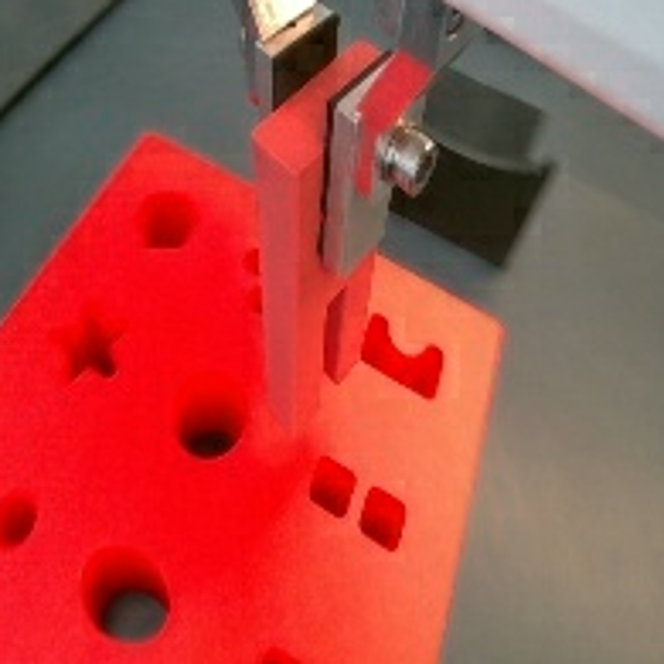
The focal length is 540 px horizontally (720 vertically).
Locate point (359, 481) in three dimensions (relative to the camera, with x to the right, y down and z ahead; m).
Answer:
(0.012, 0.051, 0.247)

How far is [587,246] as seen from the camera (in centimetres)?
42.3

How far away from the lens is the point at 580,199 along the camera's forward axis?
0.45 m

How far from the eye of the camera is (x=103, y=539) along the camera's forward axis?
214mm

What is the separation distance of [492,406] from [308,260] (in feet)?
0.78

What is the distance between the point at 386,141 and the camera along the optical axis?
0.351 ft

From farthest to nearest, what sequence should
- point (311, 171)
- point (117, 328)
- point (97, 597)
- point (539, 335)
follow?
point (539, 335) → point (117, 328) → point (97, 597) → point (311, 171)

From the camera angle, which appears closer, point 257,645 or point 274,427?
point 257,645

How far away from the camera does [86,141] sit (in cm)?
37.8

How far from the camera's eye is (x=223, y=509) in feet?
0.75

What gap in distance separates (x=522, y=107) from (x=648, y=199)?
0.13 meters

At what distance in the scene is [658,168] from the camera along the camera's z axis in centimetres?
48.1

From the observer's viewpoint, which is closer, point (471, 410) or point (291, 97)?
point (291, 97)

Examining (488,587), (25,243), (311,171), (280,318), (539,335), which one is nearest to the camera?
(311,171)

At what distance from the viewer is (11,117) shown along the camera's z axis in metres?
0.37

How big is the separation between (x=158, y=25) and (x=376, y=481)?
0.37m

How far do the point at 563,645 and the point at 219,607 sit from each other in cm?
18.3

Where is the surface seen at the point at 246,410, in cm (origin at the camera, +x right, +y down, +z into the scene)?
(-4.1, 2.8, 25.6)

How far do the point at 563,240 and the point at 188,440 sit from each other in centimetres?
30.5

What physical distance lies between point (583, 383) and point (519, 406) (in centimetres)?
5.1

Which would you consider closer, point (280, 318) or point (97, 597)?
point (280, 318)

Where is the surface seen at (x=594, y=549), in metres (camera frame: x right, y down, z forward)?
(0.146, 0.092, 0.312)

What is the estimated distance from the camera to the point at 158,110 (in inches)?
15.99
